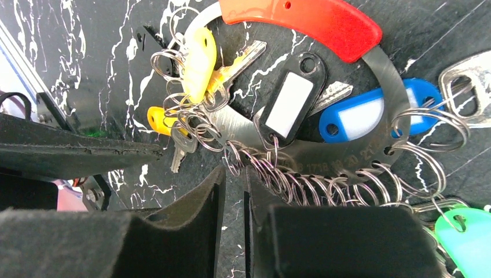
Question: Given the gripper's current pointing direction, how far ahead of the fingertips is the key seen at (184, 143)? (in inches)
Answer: 1.5in.

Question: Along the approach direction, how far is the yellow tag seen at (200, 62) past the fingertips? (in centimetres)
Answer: 4.2cm.

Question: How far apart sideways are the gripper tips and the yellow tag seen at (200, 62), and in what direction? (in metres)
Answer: Left by 0.017m.

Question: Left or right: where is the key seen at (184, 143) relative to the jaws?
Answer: Left.

